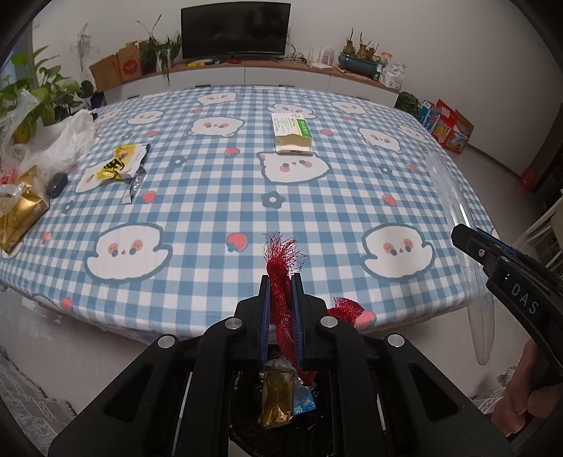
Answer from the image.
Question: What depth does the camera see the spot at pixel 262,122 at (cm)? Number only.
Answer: 37.8

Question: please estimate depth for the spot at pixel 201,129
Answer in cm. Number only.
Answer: 35.1

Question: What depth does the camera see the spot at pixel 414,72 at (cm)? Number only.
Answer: 121.9

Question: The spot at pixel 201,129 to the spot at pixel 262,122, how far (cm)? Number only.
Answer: 11.7

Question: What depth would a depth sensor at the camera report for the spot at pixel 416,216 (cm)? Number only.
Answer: 28.2

